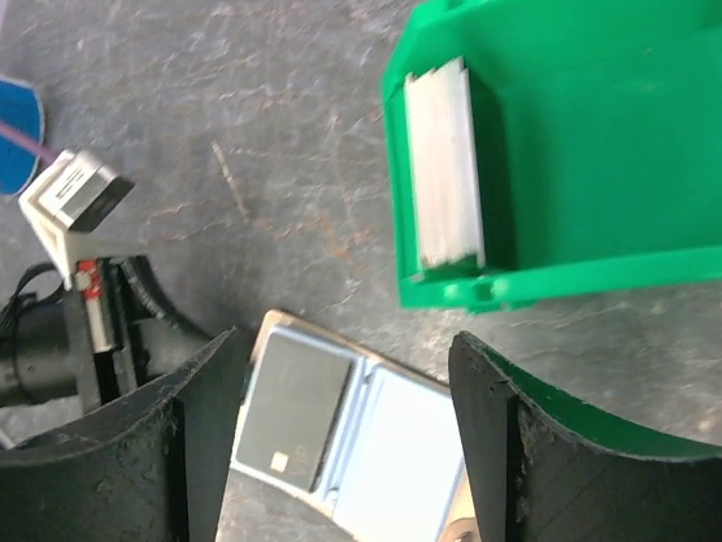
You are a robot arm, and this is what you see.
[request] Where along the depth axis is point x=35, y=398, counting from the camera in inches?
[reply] Roughly 11.1 inches
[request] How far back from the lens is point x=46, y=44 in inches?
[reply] Roughly 18.9 inches
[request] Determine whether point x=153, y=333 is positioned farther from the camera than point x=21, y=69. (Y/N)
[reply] N
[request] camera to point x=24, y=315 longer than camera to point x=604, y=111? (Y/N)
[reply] Y
